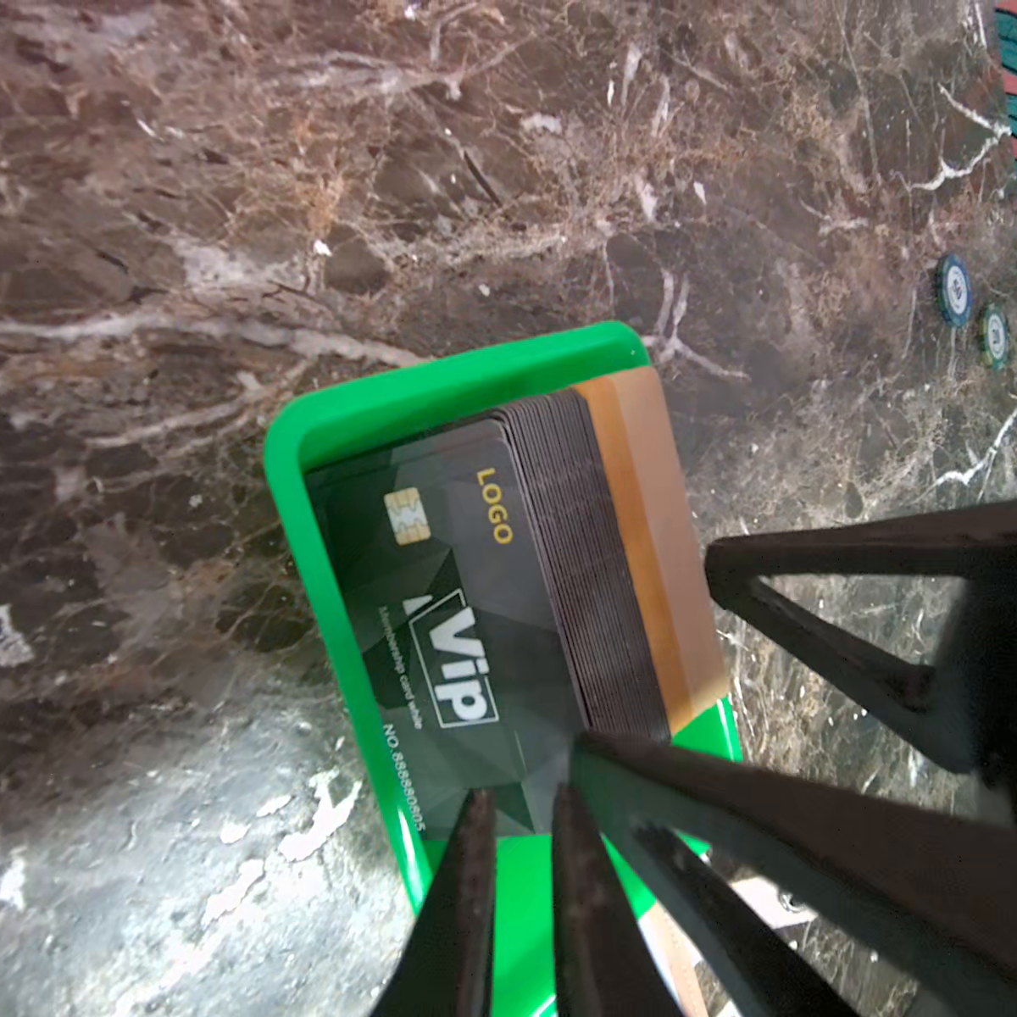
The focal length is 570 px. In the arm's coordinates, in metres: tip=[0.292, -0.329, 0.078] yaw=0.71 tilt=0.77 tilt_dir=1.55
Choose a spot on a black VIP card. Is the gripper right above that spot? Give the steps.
Black VIP card: pixel (452, 599)
Where the gripper would land: (399, 736)
Gap right in the image ≈ 0.005 m
Gap up in the image ≈ 0.031 m
Image right, in the arm's axes = (cos(yaw), sin(yaw)) = (cos(0.71), sin(0.71)) = (0.758, 0.652)
Image up, in the arm's axes = (-sin(yaw), cos(yaw)) = (-0.652, 0.758)
Move = gap right × image right + gap up × image up = 0.005 × (0.758, 0.652) + 0.031 × (-0.652, 0.758) = (-0.016, 0.027) m
Target = tip + move = (0.292, -0.329) + (-0.016, 0.027) = (0.276, -0.302) m
Distance to move = √((-0.016)² + 0.027²) = 0.031 m
Lined up (within 0.02 m)? 0.031 ≥ 0.02, so no
